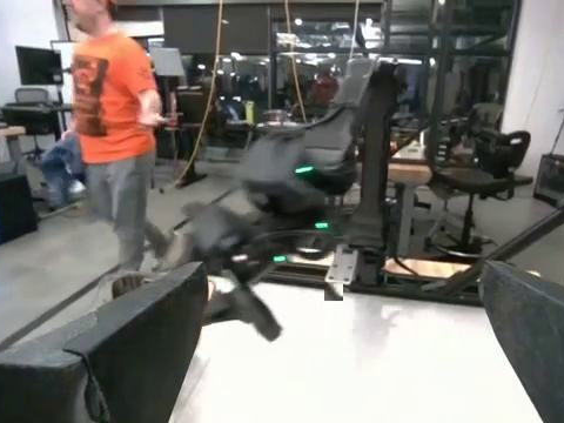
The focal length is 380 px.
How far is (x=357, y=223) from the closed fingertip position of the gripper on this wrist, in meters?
0.56

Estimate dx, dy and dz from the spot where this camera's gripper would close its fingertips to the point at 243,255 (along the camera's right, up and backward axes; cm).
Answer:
(-5.6, -2.5, -28.2)

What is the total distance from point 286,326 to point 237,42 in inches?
174.48

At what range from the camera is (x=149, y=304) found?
7.8cm

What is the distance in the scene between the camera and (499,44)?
3927mm

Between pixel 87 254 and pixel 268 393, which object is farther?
pixel 87 254

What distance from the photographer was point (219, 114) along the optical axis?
4105 millimetres

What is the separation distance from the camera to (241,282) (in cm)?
39.0

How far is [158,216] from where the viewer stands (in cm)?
344.3

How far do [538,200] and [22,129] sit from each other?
4.90 metres

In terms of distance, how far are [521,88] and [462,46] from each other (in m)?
0.79

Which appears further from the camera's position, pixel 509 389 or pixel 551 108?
pixel 551 108

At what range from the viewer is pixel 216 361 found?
542 millimetres

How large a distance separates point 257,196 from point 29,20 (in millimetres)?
5368

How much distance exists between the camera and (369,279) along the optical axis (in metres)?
0.71

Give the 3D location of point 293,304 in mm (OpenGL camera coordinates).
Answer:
(21, -168, -682)

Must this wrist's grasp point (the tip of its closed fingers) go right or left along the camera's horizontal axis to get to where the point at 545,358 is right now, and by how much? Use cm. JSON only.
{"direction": "right", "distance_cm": 3.9}

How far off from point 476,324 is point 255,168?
48.8 cm

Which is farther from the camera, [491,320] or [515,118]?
[515,118]

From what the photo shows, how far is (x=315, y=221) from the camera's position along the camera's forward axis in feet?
1.22

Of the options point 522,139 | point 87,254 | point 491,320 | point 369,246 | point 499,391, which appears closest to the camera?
point 491,320

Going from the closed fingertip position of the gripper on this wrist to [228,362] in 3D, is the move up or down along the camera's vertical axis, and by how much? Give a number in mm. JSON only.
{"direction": "down", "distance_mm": 192}

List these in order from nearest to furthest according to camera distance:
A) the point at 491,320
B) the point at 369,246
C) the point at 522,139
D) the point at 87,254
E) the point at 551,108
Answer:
the point at 491,320 < the point at 369,246 < the point at 522,139 < the point at 87,254 < the point at 551,108

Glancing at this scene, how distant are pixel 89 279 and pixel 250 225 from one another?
239.1 cm

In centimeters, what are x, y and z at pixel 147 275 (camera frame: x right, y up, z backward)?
(-24.1, -11.5, -70.1)

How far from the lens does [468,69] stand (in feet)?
13.58

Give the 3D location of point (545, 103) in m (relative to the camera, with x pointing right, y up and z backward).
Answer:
(2.731, 1.116, -3.730)
